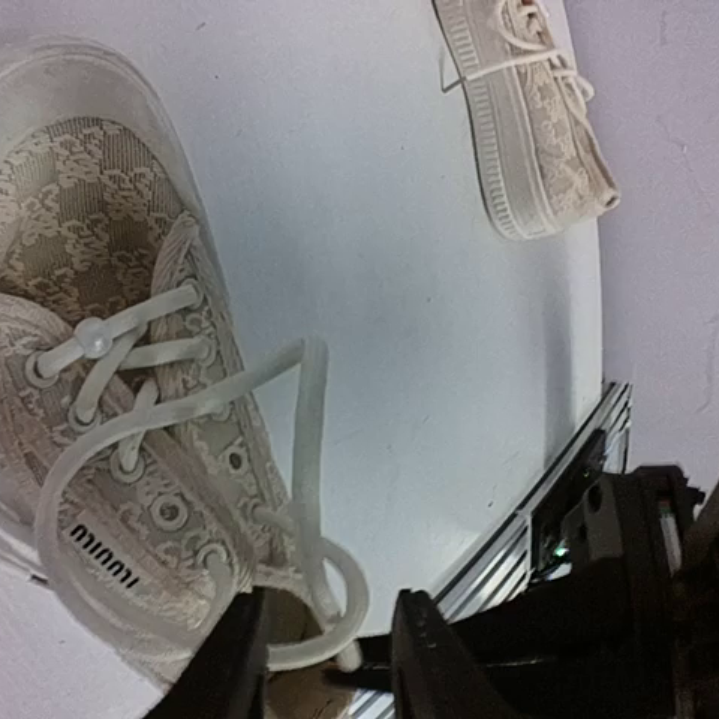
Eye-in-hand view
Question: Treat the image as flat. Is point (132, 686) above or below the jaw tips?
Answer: below

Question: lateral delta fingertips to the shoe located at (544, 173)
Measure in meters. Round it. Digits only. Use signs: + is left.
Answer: -0.13

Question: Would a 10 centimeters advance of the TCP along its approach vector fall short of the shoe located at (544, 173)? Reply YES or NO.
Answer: YES

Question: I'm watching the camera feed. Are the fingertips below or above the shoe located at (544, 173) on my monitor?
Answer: below

